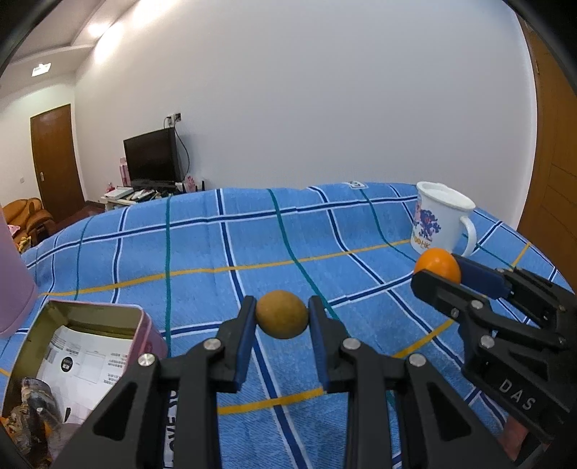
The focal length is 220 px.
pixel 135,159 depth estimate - 156.4 centimeters
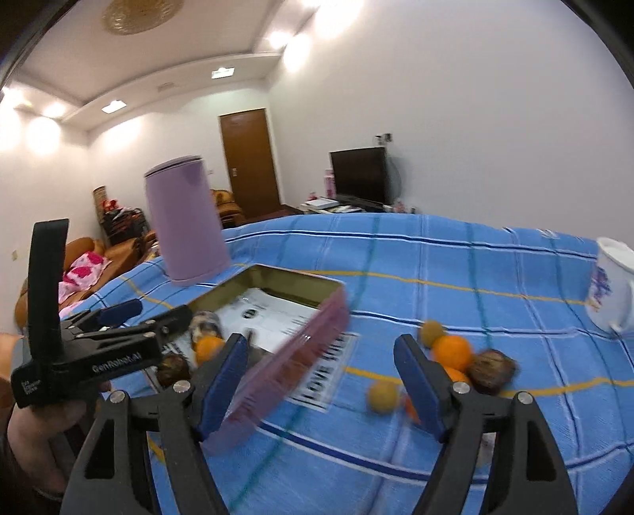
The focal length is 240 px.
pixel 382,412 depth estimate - 15.5 centimeters
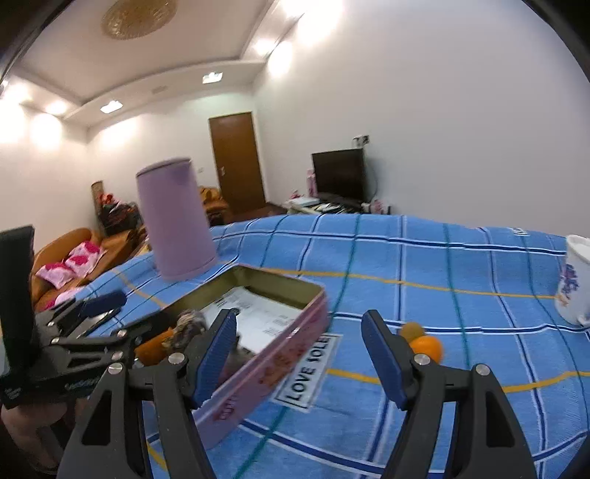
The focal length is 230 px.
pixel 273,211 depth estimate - 405.3 centimeters
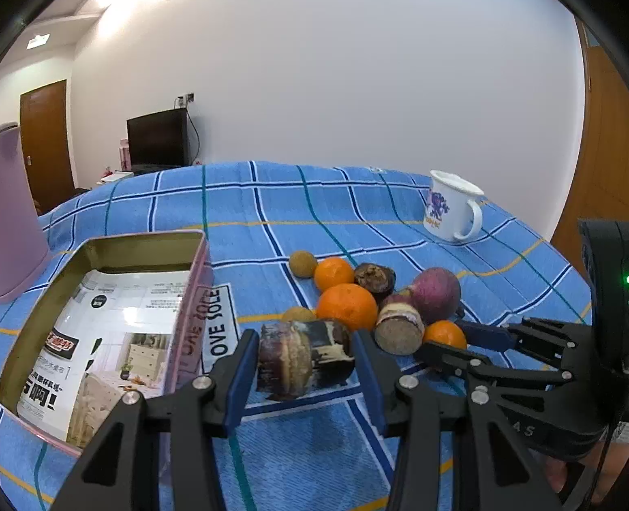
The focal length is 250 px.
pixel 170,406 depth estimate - 6.0 centimeters
